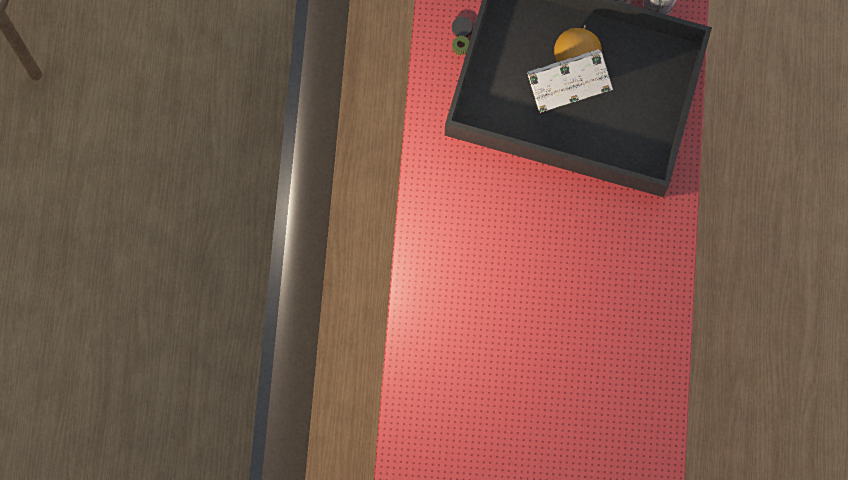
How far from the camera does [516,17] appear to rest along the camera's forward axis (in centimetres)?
350.8

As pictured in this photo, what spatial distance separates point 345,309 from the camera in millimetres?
4237

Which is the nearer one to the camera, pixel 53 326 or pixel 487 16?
pixel 487 16

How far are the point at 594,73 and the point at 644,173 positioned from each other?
0.216m

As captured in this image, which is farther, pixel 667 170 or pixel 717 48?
pixel 717 48

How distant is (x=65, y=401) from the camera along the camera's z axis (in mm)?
4188

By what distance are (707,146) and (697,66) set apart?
0.925m

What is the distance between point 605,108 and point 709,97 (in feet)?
3.061

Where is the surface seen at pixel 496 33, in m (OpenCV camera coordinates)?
(0.129, -0.369, 3.501)

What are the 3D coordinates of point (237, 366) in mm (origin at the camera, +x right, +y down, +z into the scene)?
(-400, 271, 4208)

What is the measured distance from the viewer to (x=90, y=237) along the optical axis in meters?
4.267

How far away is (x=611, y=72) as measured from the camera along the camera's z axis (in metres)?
3.487

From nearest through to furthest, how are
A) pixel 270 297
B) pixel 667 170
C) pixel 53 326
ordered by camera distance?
pixel 270 297 → pixel 667 170 → pixel 53 326

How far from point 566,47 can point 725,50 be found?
1048 millimetres

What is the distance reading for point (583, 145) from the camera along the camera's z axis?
11.341ft

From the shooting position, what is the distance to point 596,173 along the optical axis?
3415 millimetres

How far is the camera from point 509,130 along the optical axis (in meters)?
3.462
